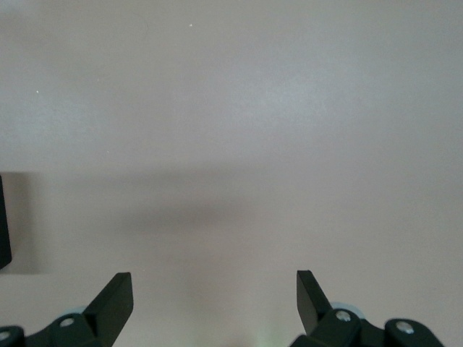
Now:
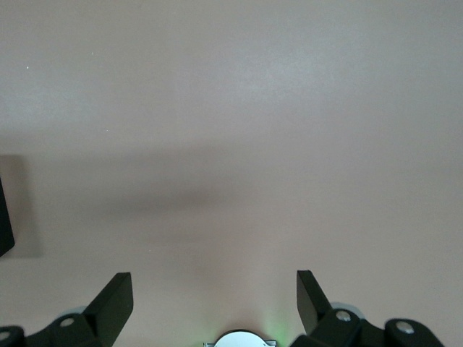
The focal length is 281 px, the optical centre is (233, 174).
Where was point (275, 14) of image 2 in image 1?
[270, 47]
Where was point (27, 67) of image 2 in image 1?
[37, 91]
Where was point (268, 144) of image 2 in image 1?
[261, 169]
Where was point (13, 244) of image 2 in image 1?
[10, 260]
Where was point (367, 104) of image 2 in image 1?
[357, 132]
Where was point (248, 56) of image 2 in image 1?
[244, 85]
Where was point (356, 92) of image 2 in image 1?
[347, 120]
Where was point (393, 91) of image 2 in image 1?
[383, 120]
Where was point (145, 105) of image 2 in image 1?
[145, 128]
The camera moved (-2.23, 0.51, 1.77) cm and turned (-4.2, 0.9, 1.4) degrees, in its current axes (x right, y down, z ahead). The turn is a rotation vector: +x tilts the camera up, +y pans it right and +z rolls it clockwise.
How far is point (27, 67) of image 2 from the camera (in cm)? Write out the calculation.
Match in image 1: (37, 91)
Lens distortion: small
With the camera's turn undone = (37, 91) rotated by (4.2, -0.9, -1.4) degrees = (23, 72)
Disparity in y = 72 - 67 = 5 px, too small to triangulate
Depth by eye ~ 57.0 cm
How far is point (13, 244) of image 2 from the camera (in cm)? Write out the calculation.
Match in image 1: (10, 260)
Lens distortion: small
With the camera's turn undone = (10, 260) rotated by (4.2, -0.9, -1.4) degrees = (9, 244)
Disparity in x = 9 - 13 = -4 px, too small to triangulate
Depth by eye ~ 67.0 cm
